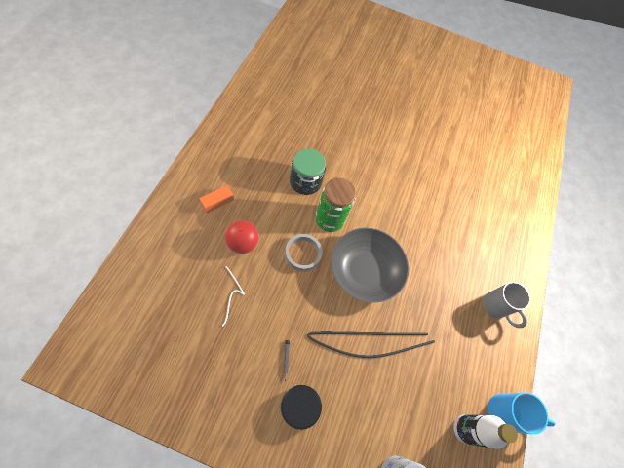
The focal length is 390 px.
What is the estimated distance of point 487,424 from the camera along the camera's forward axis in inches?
29.32

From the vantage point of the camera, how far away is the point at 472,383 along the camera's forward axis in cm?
89.6

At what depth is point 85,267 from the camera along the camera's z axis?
5.131ft

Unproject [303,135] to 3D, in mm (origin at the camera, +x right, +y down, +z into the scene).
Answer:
(-24, -289, 1128)

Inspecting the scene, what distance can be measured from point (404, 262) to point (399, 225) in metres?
0.128

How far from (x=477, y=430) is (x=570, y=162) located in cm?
191.4

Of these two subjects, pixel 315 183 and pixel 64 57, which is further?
pixel 64 57

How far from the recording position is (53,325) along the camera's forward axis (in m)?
1.461

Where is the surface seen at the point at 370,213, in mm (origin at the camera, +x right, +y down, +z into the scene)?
(157, -57, 1049)

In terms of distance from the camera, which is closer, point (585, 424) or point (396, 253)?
point (396, 253)

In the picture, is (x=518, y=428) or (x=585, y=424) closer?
(x=518, y=428)

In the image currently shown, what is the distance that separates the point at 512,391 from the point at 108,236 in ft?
5.088

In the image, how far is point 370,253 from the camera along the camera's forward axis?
99.5cm

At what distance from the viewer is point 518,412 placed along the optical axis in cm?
87.8

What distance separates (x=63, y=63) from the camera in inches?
77.49

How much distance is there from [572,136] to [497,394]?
1.930 m

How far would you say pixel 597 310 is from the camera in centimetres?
177.2
